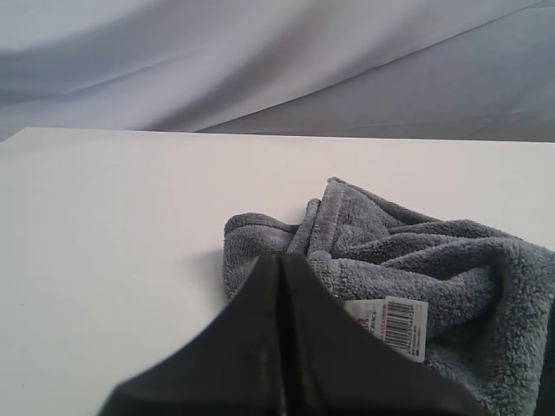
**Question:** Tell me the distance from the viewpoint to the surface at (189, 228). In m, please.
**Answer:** 0.487 meters

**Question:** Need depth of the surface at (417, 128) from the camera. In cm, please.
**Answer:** 113.6 centimeters

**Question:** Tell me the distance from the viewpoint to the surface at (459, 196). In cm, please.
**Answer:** 53.4 centimeters

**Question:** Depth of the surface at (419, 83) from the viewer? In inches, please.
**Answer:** 42.6 inches

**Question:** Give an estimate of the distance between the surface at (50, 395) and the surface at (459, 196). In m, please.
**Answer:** 0.471 meters

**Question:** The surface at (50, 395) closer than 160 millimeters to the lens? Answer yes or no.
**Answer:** no

